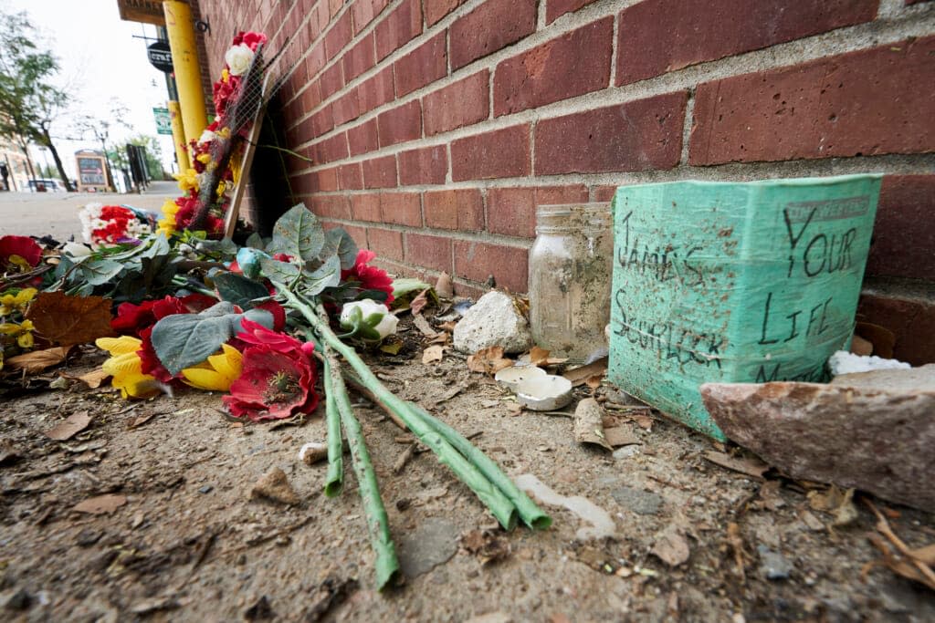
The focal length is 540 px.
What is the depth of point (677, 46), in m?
0.489
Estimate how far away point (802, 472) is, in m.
0.364
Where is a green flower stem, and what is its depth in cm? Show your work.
Location: (363, 478)
Endpoints: (326, 346), (390, 581)
Apparent size = sqrt((390 - 326)**2 + (581 - 346)**2) = 244 px
Physical size ~ 15.8 cm
Depth = focal length * physical size / apparent size = 540 * 15.8 / 244 = 35.0 cm
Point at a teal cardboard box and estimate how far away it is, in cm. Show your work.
Location: (734, 283)
Endpoints: (611, 350), (877, 206)
Apparent size = sqrt((877 - 611)**2 + (350 - 206)**2) = 302 px
Physical size ~ 22.3 cm
Depth = focal length * physical size / apparent size = 540 * 22.3 / 302 = 39.9 cm
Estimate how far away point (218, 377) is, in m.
0.529
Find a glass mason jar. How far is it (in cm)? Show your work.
Location: (571, 278)
Endpoints: (567, 355), (576, 203)
Apparent size = sqrt((576 - 567)**2 + (355 - 203)**2) = 152 px
Physical size ~ 16.0 cm
Depth = focal length * physical size / apparent size = 540 * 16.0 / 152 = 56.8 cm
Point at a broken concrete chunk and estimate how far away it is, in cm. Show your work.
Location: (493, 326)
Endpoints: (455, 327), (529, 324)
Apparent size = sqrt((529 - 455)**2 + (327 - 324)**2) = 74 px
Physical size ~ 8.6 cm
Depth = focal length * physical size / apparent size = 540 * 8.6 / 74 = 62.8 cm
